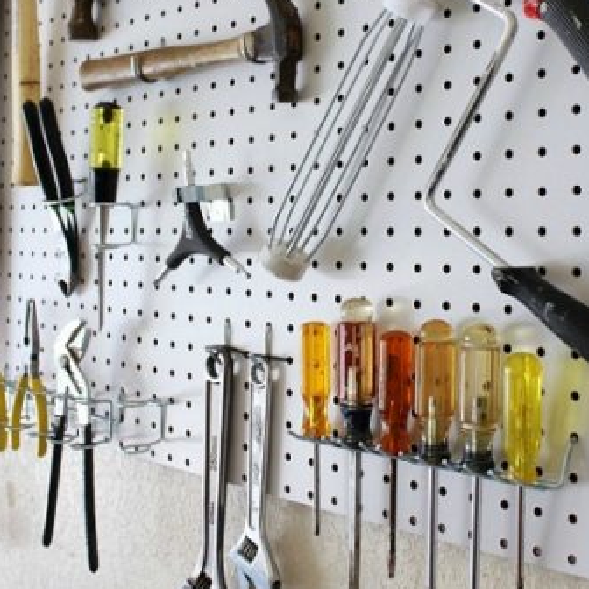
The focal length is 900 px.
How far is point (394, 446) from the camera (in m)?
0.78
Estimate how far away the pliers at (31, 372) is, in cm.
114.0
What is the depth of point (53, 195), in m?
1.12
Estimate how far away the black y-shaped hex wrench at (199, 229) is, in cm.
96.0
